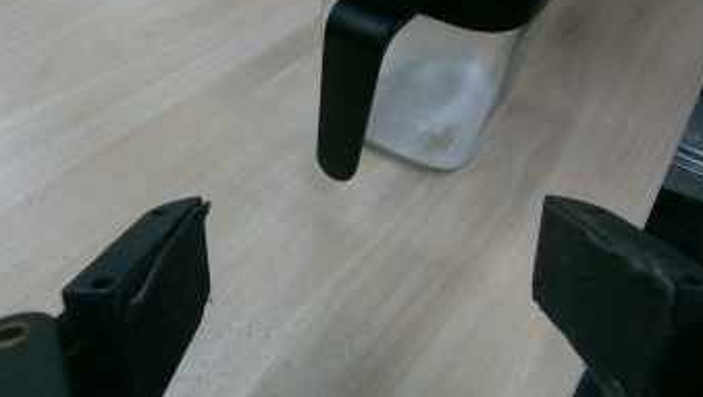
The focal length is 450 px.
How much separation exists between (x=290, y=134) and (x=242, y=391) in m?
0.11

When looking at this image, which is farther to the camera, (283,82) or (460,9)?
(283,82)

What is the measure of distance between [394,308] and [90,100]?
0.541 ft

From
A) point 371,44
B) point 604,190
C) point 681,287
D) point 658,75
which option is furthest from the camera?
point 658,75

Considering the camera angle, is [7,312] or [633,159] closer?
[7,312]

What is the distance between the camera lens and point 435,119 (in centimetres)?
16.9

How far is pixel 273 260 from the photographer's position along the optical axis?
0.523 ft

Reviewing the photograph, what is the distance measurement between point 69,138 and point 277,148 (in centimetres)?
8.9

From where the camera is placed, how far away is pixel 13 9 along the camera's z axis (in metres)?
0.24

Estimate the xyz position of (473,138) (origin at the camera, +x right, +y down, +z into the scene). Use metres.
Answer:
(0.047, -0.023, 0.176)

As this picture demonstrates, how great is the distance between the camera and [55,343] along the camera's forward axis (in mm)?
59

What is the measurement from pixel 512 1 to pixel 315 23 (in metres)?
0.15

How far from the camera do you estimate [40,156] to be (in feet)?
0.59

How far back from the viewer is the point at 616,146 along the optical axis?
20.9 cm

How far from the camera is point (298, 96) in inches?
8.43

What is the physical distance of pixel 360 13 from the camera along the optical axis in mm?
123

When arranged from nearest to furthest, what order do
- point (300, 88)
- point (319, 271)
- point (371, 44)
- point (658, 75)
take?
point (371, 44) → point (319, 271) → point (300, 88) → point (658, 75)

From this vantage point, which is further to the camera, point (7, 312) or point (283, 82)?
point (283, 82)

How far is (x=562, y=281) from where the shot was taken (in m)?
0.09

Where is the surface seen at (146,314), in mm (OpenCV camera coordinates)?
(-32, 18, 69)

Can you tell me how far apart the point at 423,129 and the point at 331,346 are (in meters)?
0.09

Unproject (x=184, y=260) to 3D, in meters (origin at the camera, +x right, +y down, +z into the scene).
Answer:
(-0.031, 0.012, 0.084)

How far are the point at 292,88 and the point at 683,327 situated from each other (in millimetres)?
185
